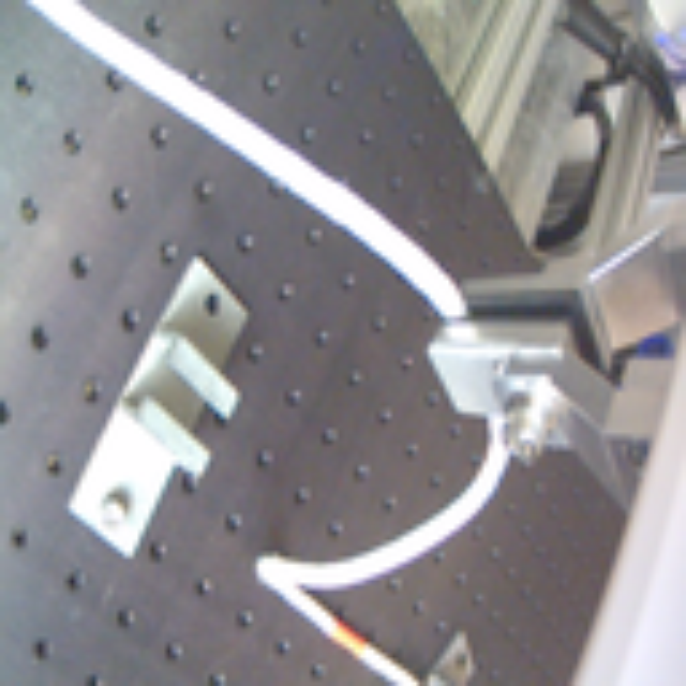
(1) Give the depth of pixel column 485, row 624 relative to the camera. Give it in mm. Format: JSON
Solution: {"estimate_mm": 344}
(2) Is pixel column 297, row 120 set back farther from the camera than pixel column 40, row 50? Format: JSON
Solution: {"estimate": true}
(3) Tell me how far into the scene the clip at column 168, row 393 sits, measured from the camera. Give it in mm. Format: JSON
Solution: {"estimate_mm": 212}
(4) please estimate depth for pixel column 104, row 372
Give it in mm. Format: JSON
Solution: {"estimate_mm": 200}
